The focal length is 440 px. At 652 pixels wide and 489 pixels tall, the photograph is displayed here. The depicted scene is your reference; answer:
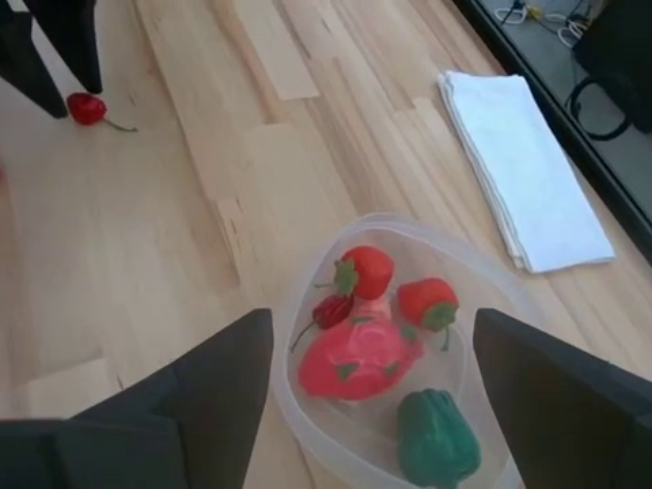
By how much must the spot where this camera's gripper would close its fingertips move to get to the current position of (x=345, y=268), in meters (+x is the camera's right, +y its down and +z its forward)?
(-0.001, -0.003, 0.179)

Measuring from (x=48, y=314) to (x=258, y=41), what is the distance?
1.019ft

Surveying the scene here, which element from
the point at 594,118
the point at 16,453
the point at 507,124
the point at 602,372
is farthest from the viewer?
the point at 594,118

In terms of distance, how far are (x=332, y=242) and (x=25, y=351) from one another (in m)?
0.21

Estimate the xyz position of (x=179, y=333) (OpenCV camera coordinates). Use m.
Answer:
(-0.093, 0.057, 0.283)

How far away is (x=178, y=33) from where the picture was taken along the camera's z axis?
1.351 feet

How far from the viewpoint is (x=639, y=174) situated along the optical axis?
186.1 centimetres

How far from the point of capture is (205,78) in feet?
1.29

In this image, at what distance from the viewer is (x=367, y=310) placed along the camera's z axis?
0.951 feet

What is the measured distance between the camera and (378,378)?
9.98 inches

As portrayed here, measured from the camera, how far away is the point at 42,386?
9.89 inches

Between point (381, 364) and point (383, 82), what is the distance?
30.9cm

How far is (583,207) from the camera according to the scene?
16.67 inches

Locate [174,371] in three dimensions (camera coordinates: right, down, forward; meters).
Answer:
(-0.024, 0.021, 0.072)

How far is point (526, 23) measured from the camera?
2.23 m

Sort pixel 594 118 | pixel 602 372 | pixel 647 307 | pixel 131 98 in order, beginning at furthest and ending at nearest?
pixel 594 118 > pixel 647 307 > pixel 131 98 > pixel 602 372

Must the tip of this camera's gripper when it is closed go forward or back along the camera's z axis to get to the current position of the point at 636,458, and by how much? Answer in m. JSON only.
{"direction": "back", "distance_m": 0.052}

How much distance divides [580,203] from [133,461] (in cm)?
47.1

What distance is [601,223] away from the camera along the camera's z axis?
1.420 ft

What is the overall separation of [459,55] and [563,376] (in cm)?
51.7

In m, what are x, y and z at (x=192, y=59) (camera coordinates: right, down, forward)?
(-0.121, -0.168, 0.400)

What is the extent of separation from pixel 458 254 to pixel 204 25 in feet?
1.06

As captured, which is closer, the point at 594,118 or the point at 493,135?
the point at 493,135

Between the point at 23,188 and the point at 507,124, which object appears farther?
the point at 507,124

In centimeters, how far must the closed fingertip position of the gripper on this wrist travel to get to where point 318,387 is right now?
14.4

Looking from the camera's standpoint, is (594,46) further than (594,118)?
Yes

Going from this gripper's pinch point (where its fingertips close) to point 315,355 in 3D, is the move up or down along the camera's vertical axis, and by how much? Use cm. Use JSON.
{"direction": "down", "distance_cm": 4.4}
